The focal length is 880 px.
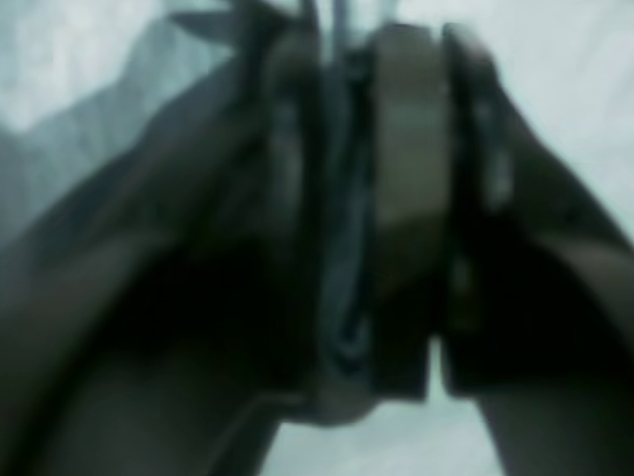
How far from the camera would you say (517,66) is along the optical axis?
0.228 meters

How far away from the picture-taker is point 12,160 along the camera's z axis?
15.8cm

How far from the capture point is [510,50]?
8.94 inches

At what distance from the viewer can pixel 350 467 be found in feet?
0.699

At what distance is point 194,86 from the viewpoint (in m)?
0.170

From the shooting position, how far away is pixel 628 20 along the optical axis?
24.6cm

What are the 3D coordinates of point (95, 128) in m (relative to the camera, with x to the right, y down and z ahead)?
(-0.040, -0.021, 0.163)

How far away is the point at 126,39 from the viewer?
0.535 ft

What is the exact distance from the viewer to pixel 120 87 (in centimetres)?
16.4

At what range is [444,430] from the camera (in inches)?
8.72
